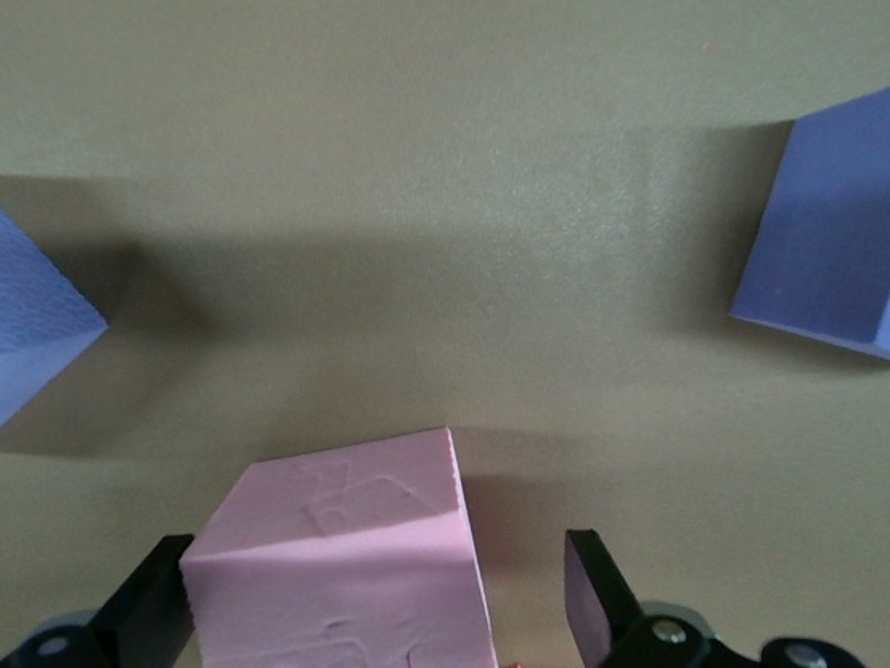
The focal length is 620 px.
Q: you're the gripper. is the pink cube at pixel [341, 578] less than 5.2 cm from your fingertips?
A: Yes
